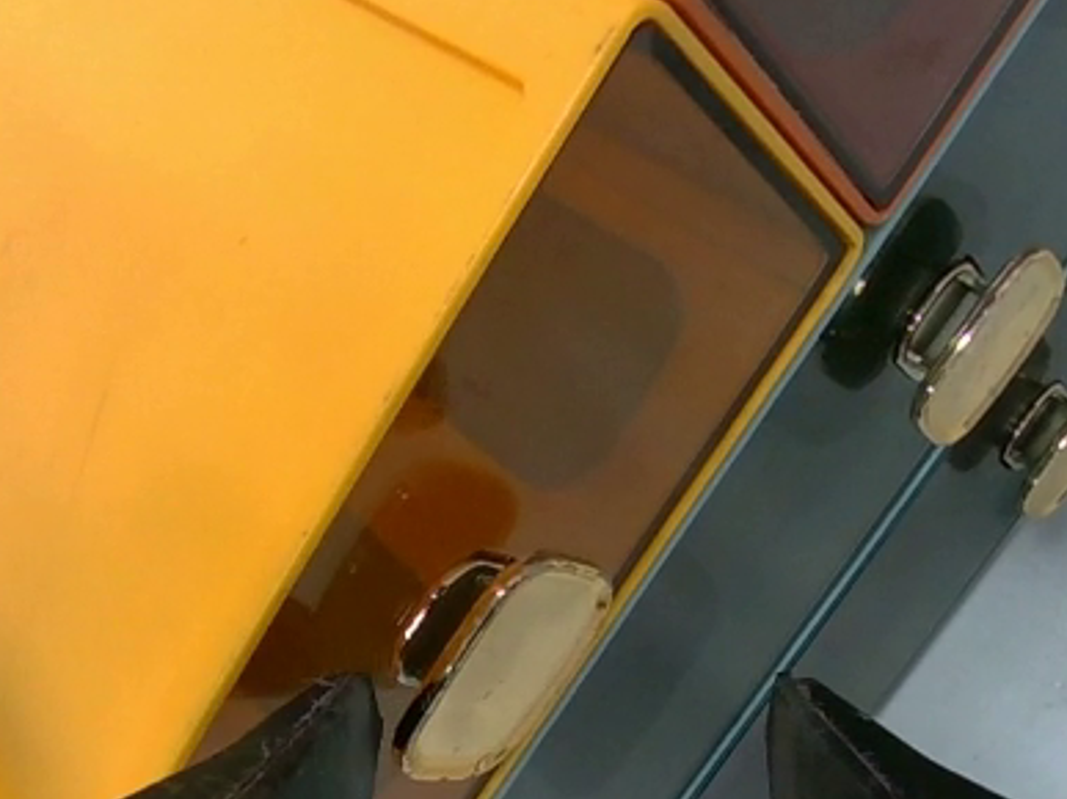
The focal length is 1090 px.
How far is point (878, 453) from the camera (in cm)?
22.0
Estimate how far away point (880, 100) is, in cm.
15.5
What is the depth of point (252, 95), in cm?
16.2
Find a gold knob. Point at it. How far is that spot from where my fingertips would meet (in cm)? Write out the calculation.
Where the fingertips would meet: at (566, 699), depth ≈ 14.9 cm
Gold knob: at (977, 329), depth ≈ 19.4 cm
Ahead = object depth - fingertip depth = 19.4 - 14.9 = 4.5 cm
Right of the fingertips ≈ 7.4 cm
Down from the fingertips ≈ -6.0 cm
Total distance = √(ahead² + right² + down²) = √(4.5² + 7.4² + (-6.0)²) = 10.5 cm
